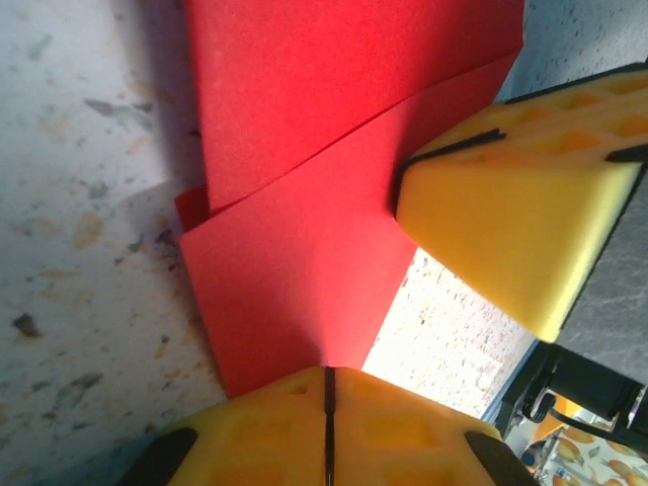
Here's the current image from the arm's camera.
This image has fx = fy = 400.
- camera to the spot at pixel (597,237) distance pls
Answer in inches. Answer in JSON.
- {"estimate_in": 2.5}
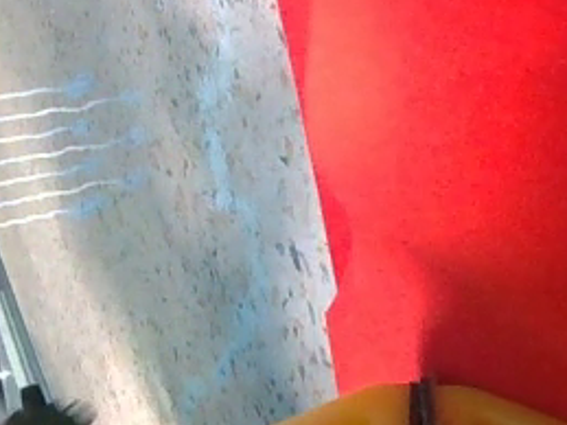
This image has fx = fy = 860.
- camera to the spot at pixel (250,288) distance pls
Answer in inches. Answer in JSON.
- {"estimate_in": 6.6}
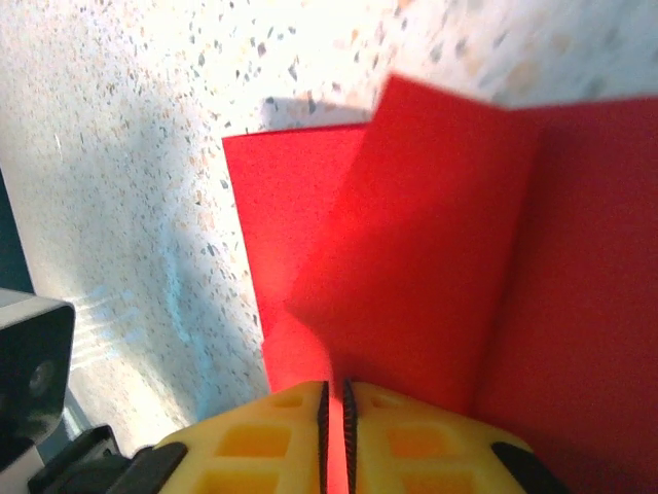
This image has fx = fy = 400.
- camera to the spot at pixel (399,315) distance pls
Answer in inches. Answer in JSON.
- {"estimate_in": 2.8}
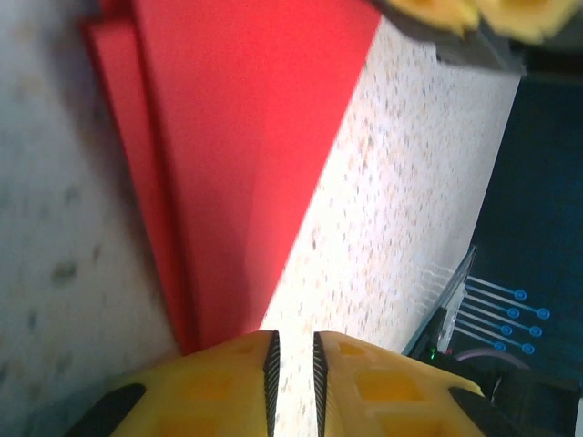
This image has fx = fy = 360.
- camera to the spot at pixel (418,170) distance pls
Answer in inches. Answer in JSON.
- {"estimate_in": 7.6}
